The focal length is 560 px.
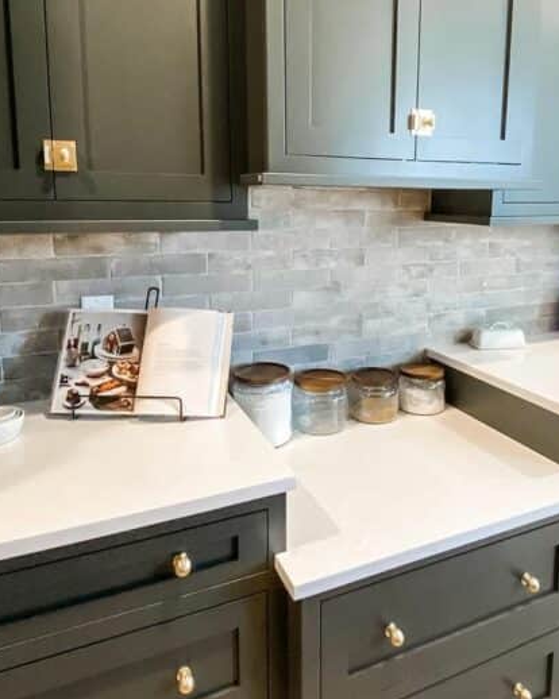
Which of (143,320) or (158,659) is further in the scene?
(143,320)

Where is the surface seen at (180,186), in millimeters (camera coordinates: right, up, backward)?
(-219, 372, -1241)

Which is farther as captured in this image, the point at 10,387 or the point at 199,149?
the point at 10,387

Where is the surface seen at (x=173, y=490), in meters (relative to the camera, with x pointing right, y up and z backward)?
(-0.19, -0.25, -1.12)

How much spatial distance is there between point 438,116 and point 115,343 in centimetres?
98

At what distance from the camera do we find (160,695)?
1208 millimetres

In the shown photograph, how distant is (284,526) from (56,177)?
33.6 inches

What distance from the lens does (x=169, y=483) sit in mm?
1140

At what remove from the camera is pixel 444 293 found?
1.93 metres

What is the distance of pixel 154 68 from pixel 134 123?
0.13 metres

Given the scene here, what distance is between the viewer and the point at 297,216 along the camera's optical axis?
1.65 m

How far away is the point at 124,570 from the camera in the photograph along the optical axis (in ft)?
3.65

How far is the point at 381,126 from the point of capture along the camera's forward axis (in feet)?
4.01

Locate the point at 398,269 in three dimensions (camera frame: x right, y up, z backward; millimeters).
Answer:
(407, 278, -1829)

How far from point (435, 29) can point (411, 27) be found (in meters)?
0.07

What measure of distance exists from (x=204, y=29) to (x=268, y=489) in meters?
0.98

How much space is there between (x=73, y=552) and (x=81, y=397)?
1.51 ft

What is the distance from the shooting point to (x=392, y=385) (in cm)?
176

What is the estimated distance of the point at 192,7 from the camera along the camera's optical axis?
114 cm

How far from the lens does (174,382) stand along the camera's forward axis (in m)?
1.42

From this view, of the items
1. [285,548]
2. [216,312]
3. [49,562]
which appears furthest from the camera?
[216,312]

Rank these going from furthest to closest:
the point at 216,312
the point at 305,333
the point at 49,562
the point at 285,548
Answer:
1. the point at 305,333
2. the point at 216,312
3. the point at 285,548
4. the point at 49,562

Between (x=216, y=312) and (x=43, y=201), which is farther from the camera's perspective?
(x=216, y=312)
